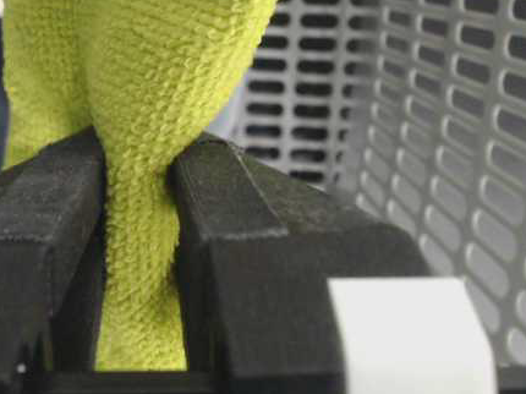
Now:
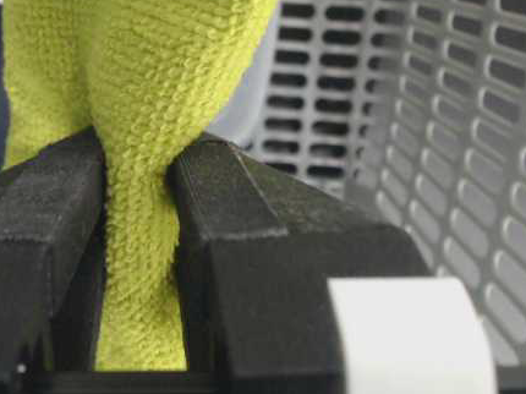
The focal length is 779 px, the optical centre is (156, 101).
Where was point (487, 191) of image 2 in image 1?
[458, 186]
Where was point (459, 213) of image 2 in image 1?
[432, 210]
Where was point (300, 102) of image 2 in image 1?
[279, 108]
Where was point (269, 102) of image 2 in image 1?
[249, 109]
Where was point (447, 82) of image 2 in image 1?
[418, 83]
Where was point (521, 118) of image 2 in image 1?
[486, 112]
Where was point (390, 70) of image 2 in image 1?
[366, 74]
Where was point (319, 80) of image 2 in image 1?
[298, 86]
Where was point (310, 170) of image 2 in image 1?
[291, 174]
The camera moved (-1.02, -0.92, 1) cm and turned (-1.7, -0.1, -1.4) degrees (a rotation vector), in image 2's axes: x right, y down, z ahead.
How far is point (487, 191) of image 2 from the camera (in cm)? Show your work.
Same point in image 1: (458, 186)
Lens distortion: small
With the camera's turn undone = (458, 186) rotated by (1.7, 0.1, 1.4) degrees = (457, 170)
Disparity in x = 457 − 487 = -30 px
Pixels from centre = 457 − 156 = 301 px
Depth = (focal length × move right − pixels from centre × move ahead) ÷ disparity = (779 × (-1.02) − 301 × 1) ÷ (-30) = (-794.58 − 301) ÷ (-30) = -1095.58 ÷ (-30) = 36.5 cm
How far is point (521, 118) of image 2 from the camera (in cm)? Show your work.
Same point in image 1: (486, 112)
Lens distortion: small
With the camera's turn undone = (486, 112) rotated by (1.7, 0.1, 1.4) degrees = (487, 97)
Disparity in x = 487 − 521 = -34 px
Pixels from centre = 487 − 156 = 331 px
Depth = (focal length × move right − pixels from centre × move ahead) ÷ disparity = (779 × (-1.02) − 331 × 1) ÷ (-34) = (-794.58 − 331) ÷ (-34) = -1125.58 ÷ (-34) = 33.1 cm
